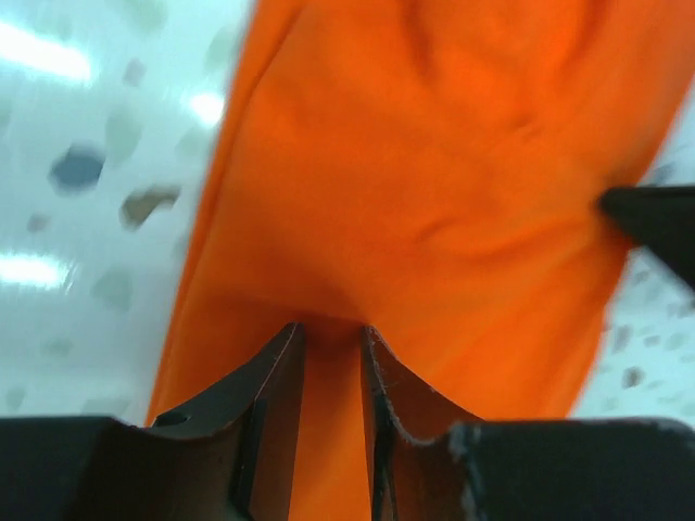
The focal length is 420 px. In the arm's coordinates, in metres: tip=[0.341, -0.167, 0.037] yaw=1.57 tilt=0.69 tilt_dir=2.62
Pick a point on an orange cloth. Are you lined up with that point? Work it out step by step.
Orange cloth: pixel (420, 151)
Spot straight below the gripper: (314, 315)
Error right in the image ≈ 0.045 m
Error up in the image ≈ 0.062 m
Image right, in the arm's axes = (cos(yaw), sin(yaw)) = (cos(1.57), sin(1.57)) = (0.001, 1.000)
Image up, in the arm's axes = (-sin(yaw), cos(yaw)) = (-1.000, 0.001)
Move = error right × image right + error up × image up = 0.045 × (0.001, 1.000) + 0.062 × (-1.000, 0.001) = (-0.062, 0.045) m
Target = tip + move = (0.341, -0.167) + (-0.062, 0.045) = (0.279, -0.122) m
Length of the move = √((-0.062)² + 0.045²) = 0.077 m
Lined up (within 0.02 m)? 0.077 ≥ 0.02, so no
